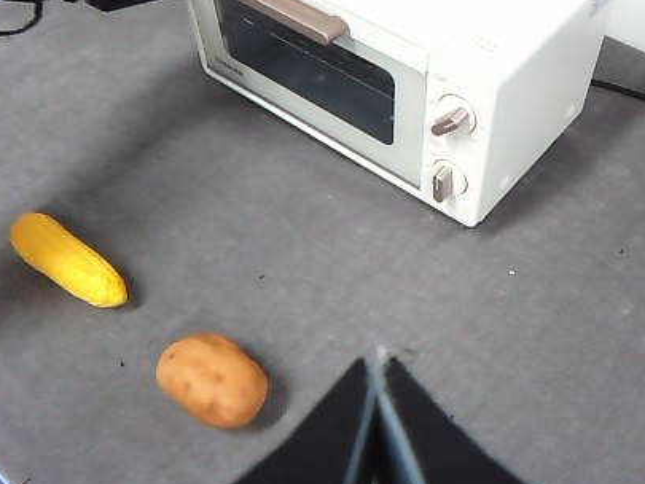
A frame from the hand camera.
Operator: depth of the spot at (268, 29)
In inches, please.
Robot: I'd estimate 26.8 inches.
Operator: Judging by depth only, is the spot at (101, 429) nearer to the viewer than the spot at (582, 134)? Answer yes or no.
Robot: yes
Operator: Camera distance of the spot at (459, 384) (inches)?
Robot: That's 23.4 inches.
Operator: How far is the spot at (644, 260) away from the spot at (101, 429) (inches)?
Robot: Close to 19.7 inches.
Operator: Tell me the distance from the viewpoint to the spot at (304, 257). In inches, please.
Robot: Approximately 26.9 inches.
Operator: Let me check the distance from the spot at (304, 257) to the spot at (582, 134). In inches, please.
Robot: Estimated: 13.2 inches.
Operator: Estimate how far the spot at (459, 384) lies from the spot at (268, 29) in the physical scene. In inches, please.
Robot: About 14.6 inches.
